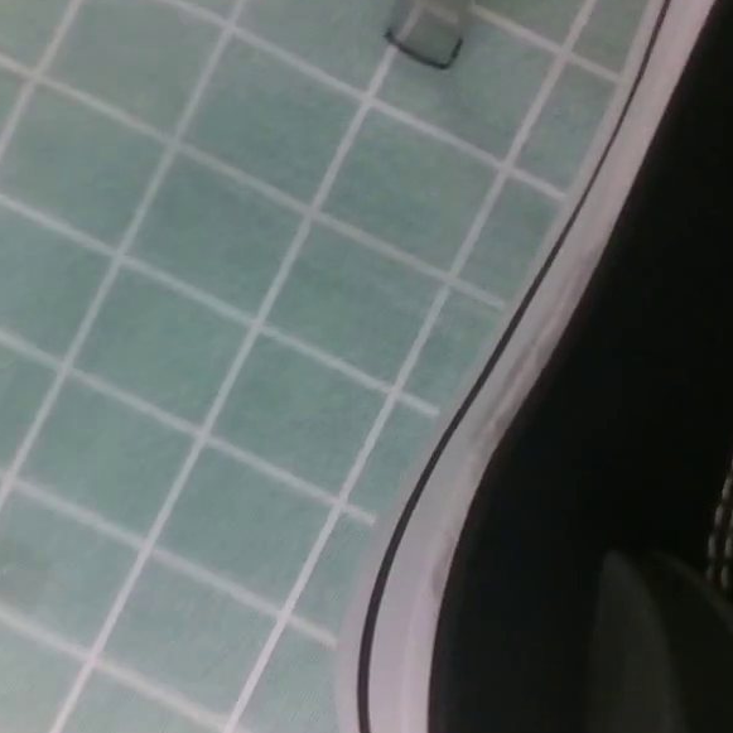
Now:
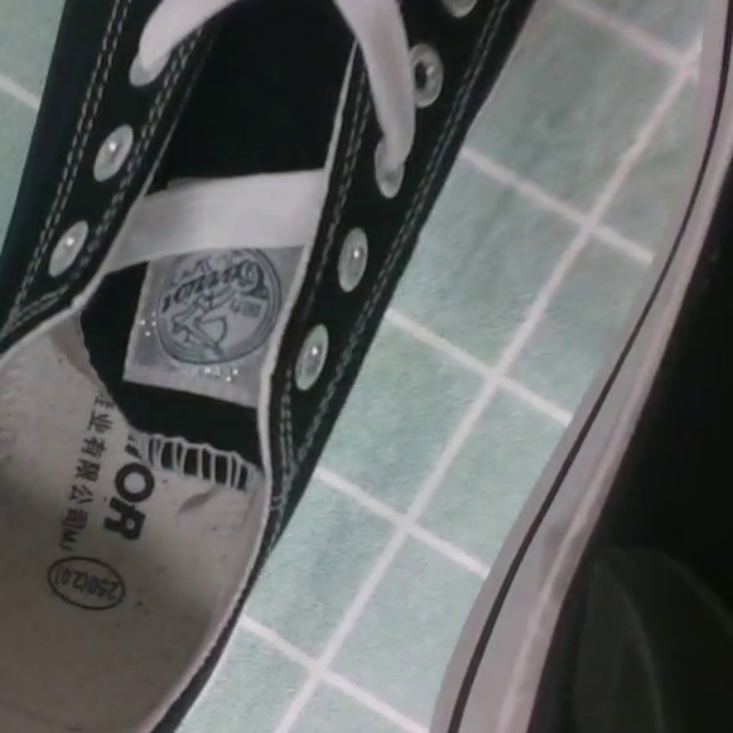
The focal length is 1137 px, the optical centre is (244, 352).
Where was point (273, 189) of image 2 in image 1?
out of view
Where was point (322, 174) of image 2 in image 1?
out of view
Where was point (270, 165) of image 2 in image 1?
out of view
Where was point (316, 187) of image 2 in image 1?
out of view
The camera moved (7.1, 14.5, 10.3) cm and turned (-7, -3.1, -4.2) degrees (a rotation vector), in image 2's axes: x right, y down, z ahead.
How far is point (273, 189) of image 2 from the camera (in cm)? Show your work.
Match in image 1: out of view, so can't triangulate
Depth ≈ 17.8 cm
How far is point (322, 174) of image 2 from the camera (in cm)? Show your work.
Match in image 1: out of view, so can't triangulate
Depth ≈ 17.8 cm
